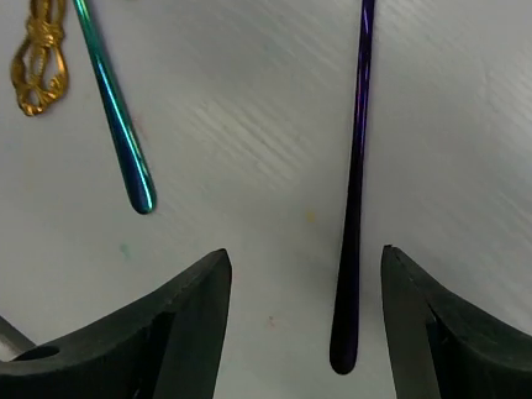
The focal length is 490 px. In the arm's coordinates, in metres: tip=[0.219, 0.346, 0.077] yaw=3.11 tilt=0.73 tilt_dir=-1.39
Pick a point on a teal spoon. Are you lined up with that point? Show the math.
Teal spoon: pixel (140, 187)
Where the gripper would land if it went straight down: (331, 225)
Error right in the picture: about -0.079 m
Error up in the picture: about 0.014 m
Picture right, in the arm's axes = (cos(yaw), sin(yaw)) = (cos(3.11), sin(3.11)) = (-1.000, 0.032)
Picture up, in the arm's axes = (-sin(yaw), cos(yaw)) = (-0.032, -1.000)
Move = error right * picture right + error up * picture up = -0.079 * (-1.000, 0.032) + 0.014 * (-0.032, -1.000) = (0.079, -0.017) m
Goal = tip + move = (0.219, 0.346) + (0.079, -0.017) = (0.298, 0.329) m
Length of the move = sqrt(0.079^2 + (-0.017)^2) = 0.081 m
Lined up (within 0.02 m)? 0.081 >= 0.02, so no
